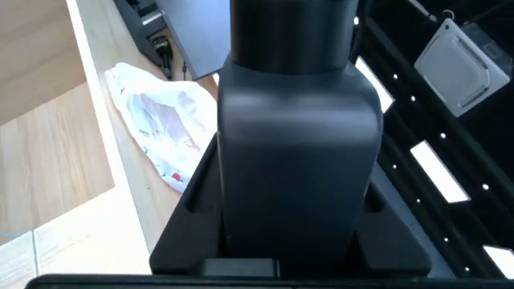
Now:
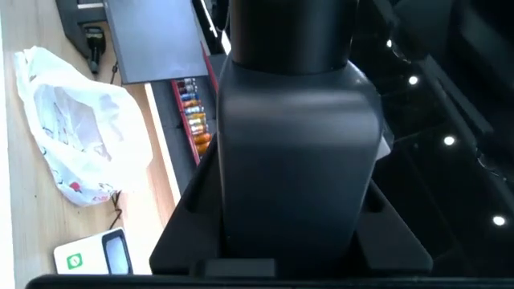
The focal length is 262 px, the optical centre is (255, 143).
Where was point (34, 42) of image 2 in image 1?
[117, 61]
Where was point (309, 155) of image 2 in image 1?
on the gripper
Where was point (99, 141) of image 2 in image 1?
[186, 136]
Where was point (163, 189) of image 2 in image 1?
hidden
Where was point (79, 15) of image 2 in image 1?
[145, 30]
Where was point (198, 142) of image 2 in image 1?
hidden
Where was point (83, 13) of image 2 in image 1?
[148, 27]
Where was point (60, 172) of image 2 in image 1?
[161, 166]
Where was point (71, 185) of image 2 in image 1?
[173, 176]
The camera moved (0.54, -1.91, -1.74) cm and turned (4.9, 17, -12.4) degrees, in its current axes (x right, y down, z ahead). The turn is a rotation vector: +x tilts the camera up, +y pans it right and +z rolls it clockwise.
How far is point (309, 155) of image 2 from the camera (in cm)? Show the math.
In image 1: it moves with the camera, so can't triangulate
Depth ~ 5.9 cm
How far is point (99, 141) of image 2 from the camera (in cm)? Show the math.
In image 1: (186, 136)
Lens distortion: small
Without the rotation = (186, 136) rotated by (-4.9, -17, 12.4) degrees = (95, 133)
Disparity in y = 133 - 141 = -8 px, too small to triangulate
Depth ~ 66.5 cm
